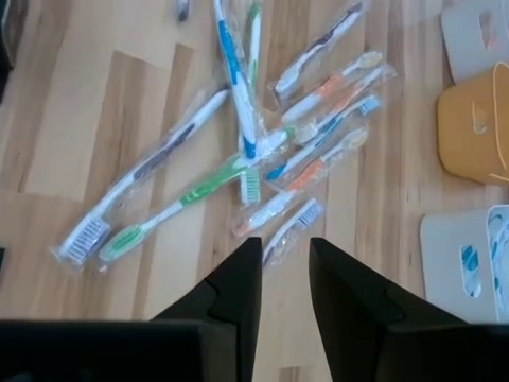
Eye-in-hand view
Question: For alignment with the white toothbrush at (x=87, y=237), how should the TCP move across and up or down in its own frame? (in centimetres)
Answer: left 11 cm, then down 4 cm

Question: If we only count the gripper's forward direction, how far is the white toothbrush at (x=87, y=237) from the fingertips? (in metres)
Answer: 0.09 m

